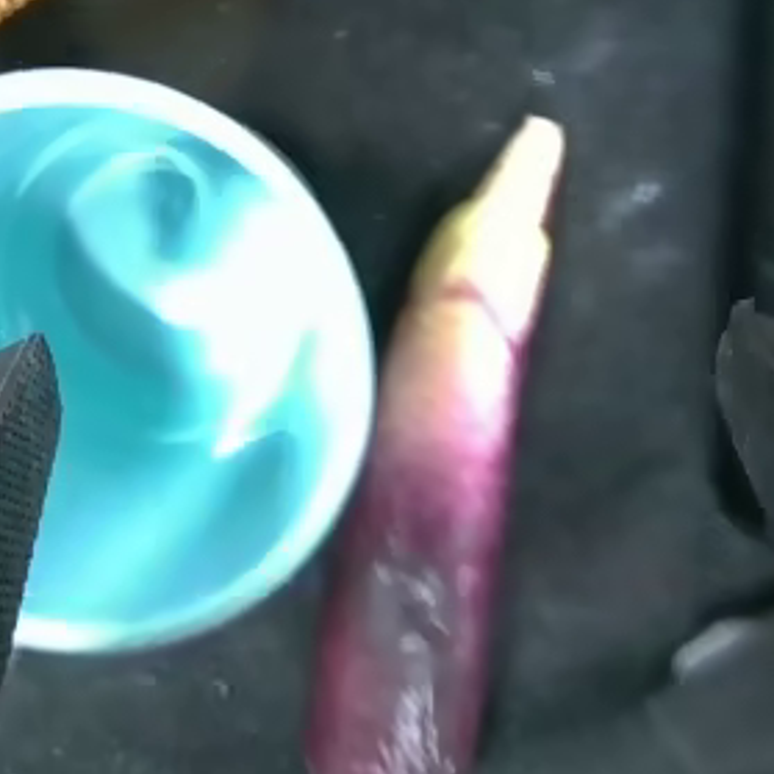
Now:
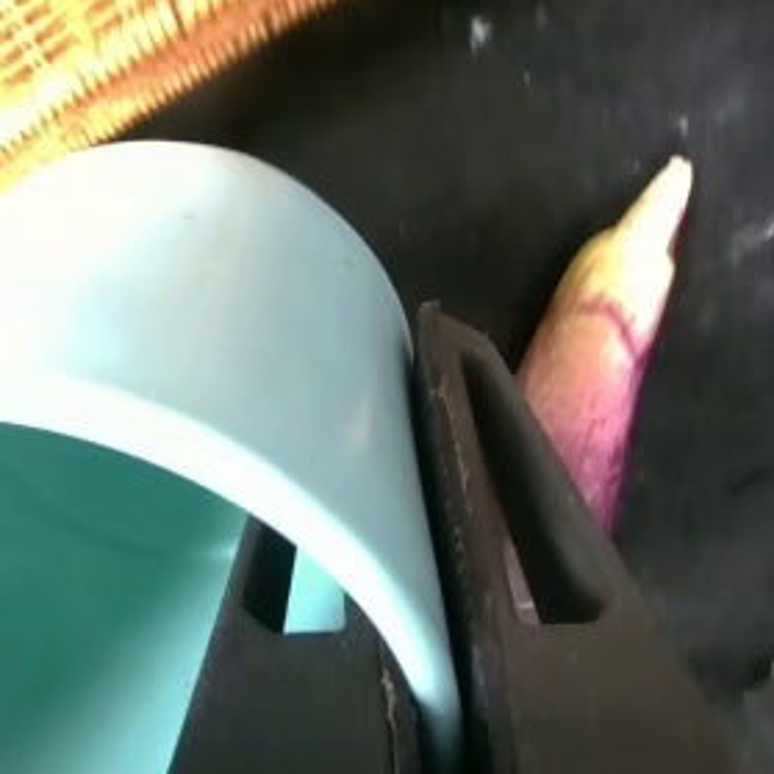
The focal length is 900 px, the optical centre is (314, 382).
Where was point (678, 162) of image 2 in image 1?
[540, 123]
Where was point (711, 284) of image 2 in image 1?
[586, 257]
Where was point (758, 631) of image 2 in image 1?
[658, 629]
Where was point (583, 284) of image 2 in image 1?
[443, 266]
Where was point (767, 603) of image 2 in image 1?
[665, 599]
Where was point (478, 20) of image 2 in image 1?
out of view
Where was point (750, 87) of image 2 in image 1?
[613, 31]
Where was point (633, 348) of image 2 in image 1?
[508, 336]
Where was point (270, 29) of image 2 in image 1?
out of view
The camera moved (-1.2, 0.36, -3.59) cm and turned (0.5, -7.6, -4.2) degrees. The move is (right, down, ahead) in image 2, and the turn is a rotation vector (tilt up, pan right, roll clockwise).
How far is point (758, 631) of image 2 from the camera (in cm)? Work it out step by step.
Match in image 1: (658, 629)
Lens distortion: small
Corrected for the turn = (658, 629) rotated by (-0.5, 7.6, 4.2) degrees = (783, 684)
Disparity in y = 684 − 631 = 53 px
Pixels from centre = 684 − 382 = 302 px
Depth = (focal length × move down − pixels from centre × move ahead) ÷ disparity = (900 × 0.36 − 302 × (-3.59)) ÷ 53 = (324 − (-1084.18)) ÷ 53 = 1408.18 ÷ 53 = 26.6 cm
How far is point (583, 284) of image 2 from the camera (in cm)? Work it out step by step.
Match in image 1: (443, 266)
Lens distortion: small
Corrected for the turn = (443, 266) rotated by (-0.5, 7.6, 4.2) degrees = (576, 285)
Disparity in x = 576 − 583 = -7 px, too small to triangulate
Estimated depth ≈ 22.3 cm
